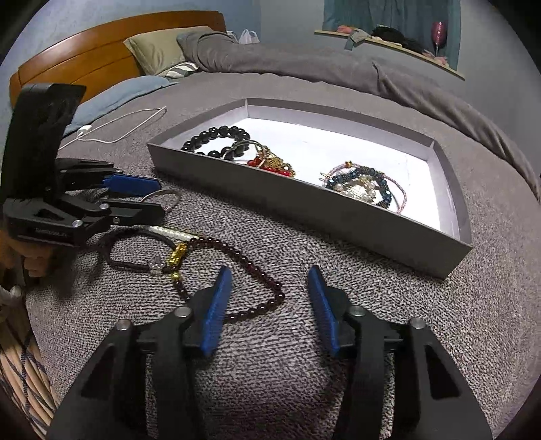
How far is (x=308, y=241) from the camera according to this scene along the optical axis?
130 mm

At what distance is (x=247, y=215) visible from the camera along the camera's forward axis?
148 mm

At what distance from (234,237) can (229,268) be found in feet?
0.079

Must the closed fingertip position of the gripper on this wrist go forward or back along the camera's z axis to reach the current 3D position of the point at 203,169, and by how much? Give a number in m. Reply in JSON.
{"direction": "forward", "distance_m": 0.028}

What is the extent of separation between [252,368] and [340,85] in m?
0.776

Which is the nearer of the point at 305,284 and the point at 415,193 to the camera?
the point at 305,284

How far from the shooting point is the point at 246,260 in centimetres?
12.0

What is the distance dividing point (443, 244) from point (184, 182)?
0.206 m

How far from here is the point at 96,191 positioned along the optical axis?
7.02 inches

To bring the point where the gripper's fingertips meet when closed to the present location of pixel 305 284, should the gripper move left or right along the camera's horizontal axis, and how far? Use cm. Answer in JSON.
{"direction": "right", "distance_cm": 2.0}

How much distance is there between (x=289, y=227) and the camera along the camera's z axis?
0.454 feet

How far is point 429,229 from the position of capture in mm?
89

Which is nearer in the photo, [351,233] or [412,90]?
[351,233]

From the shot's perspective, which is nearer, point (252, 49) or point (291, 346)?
point (291, 346)

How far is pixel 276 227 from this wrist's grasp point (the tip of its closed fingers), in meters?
0.035

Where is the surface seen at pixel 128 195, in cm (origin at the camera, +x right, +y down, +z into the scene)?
(-13.7, -2.7, 17.2)

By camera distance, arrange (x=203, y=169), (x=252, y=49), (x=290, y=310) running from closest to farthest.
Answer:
(x=290, y=310)
(x=203, y=169)
(x=252, y=49)

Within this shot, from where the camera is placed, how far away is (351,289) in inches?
4.15

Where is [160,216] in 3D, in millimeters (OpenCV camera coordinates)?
(-82, -5, 144)

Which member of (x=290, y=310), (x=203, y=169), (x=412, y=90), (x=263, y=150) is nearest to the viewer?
(x=290, y=310)

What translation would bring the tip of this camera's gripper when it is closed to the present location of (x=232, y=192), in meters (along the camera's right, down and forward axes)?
(-0.028, -0.059, 0.028)

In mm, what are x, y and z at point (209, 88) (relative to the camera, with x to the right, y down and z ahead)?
(-185, -418, 539)

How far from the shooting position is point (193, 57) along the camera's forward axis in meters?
0.848

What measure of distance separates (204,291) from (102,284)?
0.087 m

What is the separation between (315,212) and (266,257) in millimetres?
41

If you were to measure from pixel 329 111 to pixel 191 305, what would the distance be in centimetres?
27.6

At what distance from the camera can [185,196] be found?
0.544 ft
